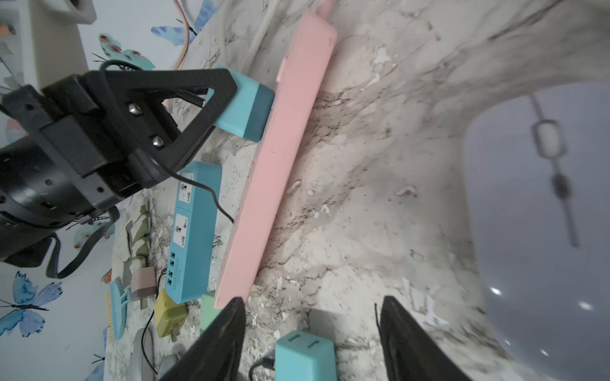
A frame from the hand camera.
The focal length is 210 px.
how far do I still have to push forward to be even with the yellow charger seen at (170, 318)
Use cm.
Around 11.2 centimeters

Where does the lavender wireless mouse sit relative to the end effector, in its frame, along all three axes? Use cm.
Right 9.3 centimeters, up 3.7 centimeters, forward 0.6 centimeters

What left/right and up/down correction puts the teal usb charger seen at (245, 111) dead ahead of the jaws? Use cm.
Left 4.4 centimeters, up 6.7 centimeters

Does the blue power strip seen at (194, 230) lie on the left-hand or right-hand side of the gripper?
Left

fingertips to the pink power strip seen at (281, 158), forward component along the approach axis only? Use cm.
Around 8.8 centimeters

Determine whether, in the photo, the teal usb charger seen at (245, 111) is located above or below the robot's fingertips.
Above

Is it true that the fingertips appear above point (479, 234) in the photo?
No

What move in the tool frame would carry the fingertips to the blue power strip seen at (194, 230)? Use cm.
Left 13.2 centimeters, down 6.3 centimeters, forward 13.9 centimeters

